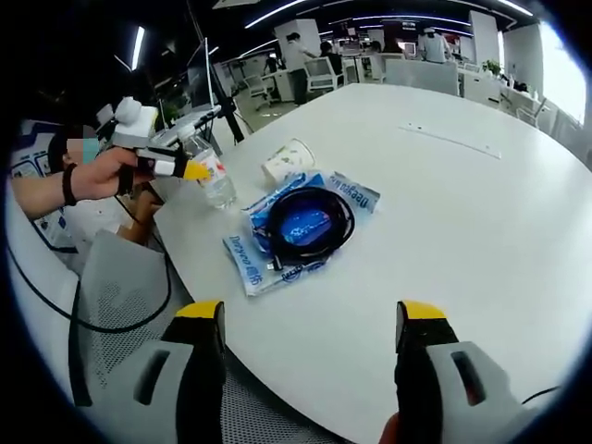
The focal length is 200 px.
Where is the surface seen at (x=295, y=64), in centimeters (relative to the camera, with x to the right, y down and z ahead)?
(-17.9, -261.6, 262.2)

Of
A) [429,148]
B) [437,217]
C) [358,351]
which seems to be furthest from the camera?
[429,148]

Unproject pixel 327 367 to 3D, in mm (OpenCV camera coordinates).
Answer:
(22, 149, 148)

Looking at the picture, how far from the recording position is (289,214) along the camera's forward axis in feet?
0.87

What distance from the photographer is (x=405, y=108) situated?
20.84 inches

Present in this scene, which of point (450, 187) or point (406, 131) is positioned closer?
point (450, 187)

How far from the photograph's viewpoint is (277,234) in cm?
23.7

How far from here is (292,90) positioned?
3412 mm

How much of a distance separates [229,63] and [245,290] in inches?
226.76

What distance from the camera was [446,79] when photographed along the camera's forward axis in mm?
649

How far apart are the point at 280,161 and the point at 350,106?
1.520 feet

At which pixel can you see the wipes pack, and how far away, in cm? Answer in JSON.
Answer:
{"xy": [300, 227], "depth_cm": 25.9}

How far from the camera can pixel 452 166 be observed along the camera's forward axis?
0.29m

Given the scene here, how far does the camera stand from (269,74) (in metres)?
3.46

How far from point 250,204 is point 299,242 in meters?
0.15

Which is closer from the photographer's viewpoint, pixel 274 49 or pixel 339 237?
pixel 339 237

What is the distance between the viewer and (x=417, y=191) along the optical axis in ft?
0.90

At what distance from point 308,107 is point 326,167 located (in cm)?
47.4
